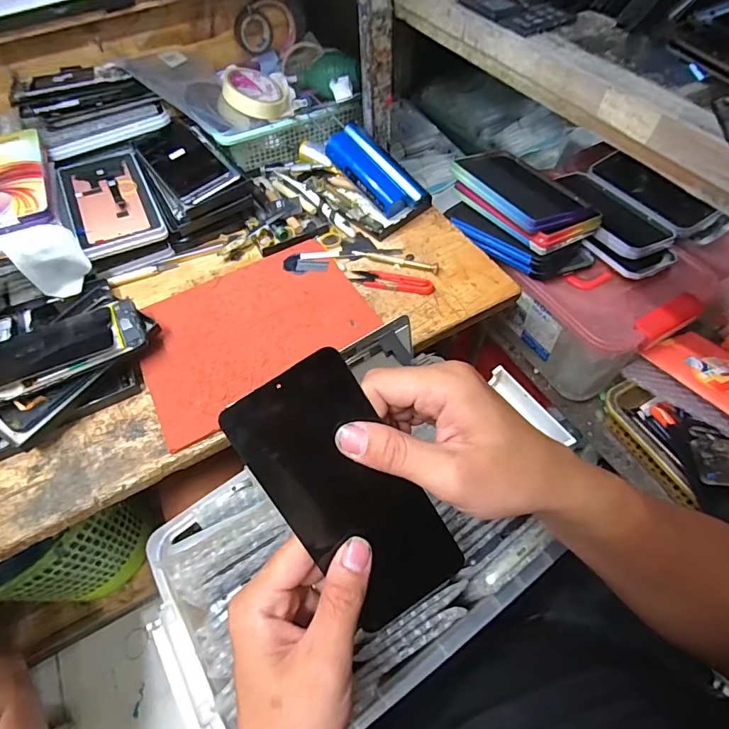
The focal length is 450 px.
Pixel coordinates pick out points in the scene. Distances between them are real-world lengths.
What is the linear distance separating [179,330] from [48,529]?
0.740 feet

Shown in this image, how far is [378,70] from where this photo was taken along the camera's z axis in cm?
54.6

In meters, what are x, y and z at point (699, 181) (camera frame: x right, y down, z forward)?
(0.232, -0.127, 0.309)

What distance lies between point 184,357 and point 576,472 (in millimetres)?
399

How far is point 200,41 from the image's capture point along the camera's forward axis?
0.65m

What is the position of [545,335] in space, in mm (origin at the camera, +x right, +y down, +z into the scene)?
(245, -39, 603)

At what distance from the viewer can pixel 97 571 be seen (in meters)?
0.76

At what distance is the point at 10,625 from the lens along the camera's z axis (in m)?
0.82

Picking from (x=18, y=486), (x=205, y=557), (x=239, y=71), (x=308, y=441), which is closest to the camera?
(x=308, y=441)

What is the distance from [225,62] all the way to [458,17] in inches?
16.17

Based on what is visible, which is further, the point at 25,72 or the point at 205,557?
the point at 25,72

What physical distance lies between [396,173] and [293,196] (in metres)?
0.14

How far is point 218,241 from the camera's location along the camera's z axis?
58.8 centimetres

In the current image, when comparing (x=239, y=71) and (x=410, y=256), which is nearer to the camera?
(x=410, y=256)

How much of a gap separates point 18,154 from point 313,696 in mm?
637

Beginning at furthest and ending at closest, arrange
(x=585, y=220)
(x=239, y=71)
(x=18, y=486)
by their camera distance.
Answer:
(x=239, y=71)
(x=585, y=220)
(x=18, y=486)

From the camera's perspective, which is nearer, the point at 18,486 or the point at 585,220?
the point at 18,486

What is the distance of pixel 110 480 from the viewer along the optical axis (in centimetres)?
41.7

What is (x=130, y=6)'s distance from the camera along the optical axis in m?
0.54

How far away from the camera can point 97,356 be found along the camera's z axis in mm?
456

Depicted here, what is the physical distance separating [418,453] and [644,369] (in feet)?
1.55

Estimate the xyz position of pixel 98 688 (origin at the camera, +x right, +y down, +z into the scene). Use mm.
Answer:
(-528, 645, 888)

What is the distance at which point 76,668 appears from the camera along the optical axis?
93.2cm
